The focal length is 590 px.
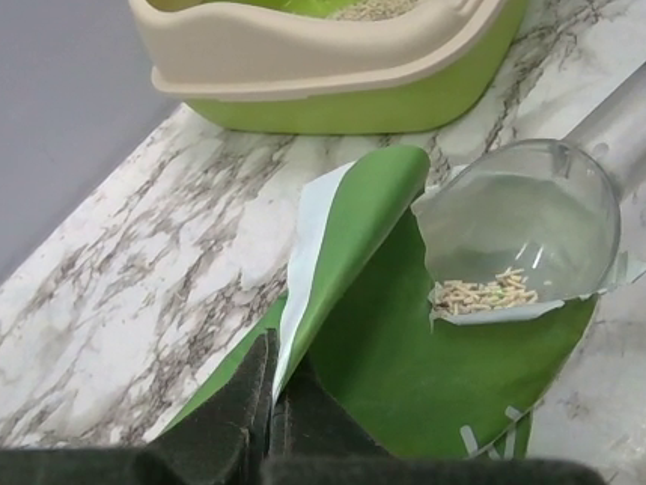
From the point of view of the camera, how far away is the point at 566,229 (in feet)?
0.621

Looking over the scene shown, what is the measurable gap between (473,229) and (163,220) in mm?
450

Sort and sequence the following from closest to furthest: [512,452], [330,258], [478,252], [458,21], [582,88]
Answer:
[330,258]
[512,452]
[478,252]
[458,21]
[582,88]

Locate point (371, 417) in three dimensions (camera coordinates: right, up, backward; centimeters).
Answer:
(1.3, -4.8, -15.9)

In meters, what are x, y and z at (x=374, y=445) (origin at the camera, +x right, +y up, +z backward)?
(0.007, -0.029, -0.082)

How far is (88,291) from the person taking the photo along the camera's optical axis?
1.905 feet

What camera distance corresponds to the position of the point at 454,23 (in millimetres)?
421

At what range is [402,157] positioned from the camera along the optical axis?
0.137 metres

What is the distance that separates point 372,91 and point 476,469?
17.44 inches

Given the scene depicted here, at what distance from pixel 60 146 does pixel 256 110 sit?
0.259 m

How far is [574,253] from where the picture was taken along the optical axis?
0.187 m

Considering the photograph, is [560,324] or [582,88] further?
[582,88]

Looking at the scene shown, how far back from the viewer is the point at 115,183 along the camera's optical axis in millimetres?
679

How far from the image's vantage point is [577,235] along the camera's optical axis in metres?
0.187

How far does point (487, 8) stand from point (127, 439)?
0.416m

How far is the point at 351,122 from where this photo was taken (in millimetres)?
515

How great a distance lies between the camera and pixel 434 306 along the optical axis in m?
0.177

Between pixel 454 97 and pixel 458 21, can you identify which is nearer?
pixel 458 21

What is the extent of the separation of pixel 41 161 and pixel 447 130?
1.465 ft

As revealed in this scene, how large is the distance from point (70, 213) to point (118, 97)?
0.146 metres

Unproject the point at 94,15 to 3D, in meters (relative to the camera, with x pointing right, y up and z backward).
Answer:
(-0.245, 0.241, -0.634)

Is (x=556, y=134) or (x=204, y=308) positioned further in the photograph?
(x=204, y=308)

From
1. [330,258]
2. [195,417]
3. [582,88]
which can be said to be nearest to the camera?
[195,417]
